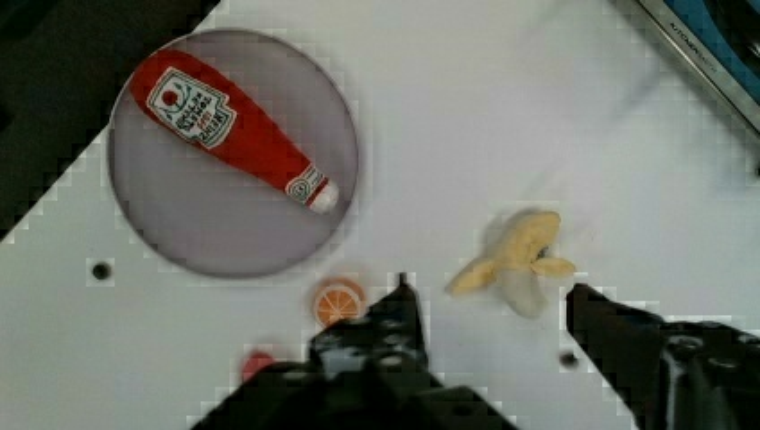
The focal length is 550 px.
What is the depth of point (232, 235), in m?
0.57
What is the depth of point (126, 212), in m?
0.57
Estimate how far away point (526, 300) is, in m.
0.58
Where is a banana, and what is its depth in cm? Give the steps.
Position in the image: (515, 260)
Edges: (491, 241), (540, 288)
Size in the image = sqrt((540 - 491)^2 + (288 - 241)^2) = 68 px
Actual size: about 7.1 cm
Distance from the camera = focal length * actual size / size in the image = 550 * 7.1 / 68 = 57.4 cm
